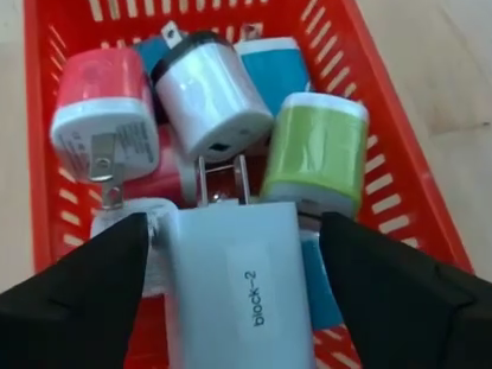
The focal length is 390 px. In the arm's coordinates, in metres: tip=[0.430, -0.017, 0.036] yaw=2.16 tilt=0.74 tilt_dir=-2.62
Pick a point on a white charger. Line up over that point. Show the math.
White charger: pixel (237, 274)
Where the gripper would land: (238, 226)
Offset right in the image ~ -0.003 m
Offset up in the image ~ -0.015 m
Image right, in the arm's axes = (cos(yaw), sin(yaw)) = (cos(2.16), sin(2.16)) = (-0.556, 0.831)
Image up, in the arm's axes = (-sin(yaw), cos(yaw)) = (-0.831, -0.556)
Move = offset right * image right + offset up * image up = -0.003 * (-0.556, 0.831) + (-0.015) * (-0.831, -0.556) = (0.014, 0.006) m
New position = tip + move = (0.430, -0.017) + (0.014, 0.006) = (0.444, -0.011) m
Length of the move = sqrt(0.014**2 + 0.006**2) = 0.015 m
Lined up to begin with (within 0.02 m)? 0.015 < 0.02, so yes
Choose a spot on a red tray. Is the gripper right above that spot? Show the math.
Red tray: pixel (42, 97)
Where the gripper would land: (238, 226)
Offset right in the image ~ -0.057 m
Offset up in the image ~ 0.033 m
Image right, in the arm's axes = (cos(yaw), sin(yaw)) = (cos(2.16), sin(2.16)) = (-0.556, 0.831)
Image up, in the arm's axes = (-sin(yaw), cos(yaw)) = (-0.831, -0.556)
Move = offset right * image right + offset up * image up = -0.057 * (-0.556, 0.831) + 0.033 * (-0.831, -0.556) = (0.004, -0.066) m
New position = tip + move = (0.430, -0.017) + (0.004, -0.066) = (0.434, -0.083) m
Length of the move = sqrt(0.004**2 + (-0.066)**2) = 0.066 m
Lined up (within 0.02 m)? 0.066 >= 0.02, so no
